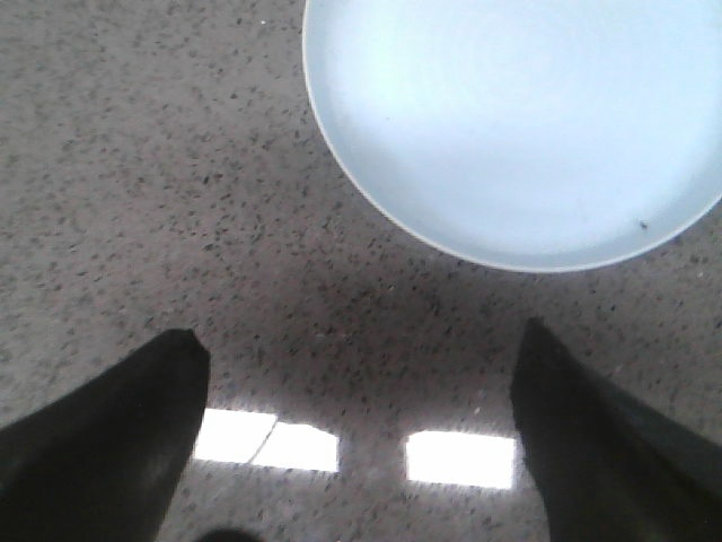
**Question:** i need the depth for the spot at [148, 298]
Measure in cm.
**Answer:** 22.9

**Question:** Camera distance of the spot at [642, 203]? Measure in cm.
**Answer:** 22.7

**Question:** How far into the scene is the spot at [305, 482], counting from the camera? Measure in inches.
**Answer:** 8.5

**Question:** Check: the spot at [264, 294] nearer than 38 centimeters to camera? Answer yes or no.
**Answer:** Yes.

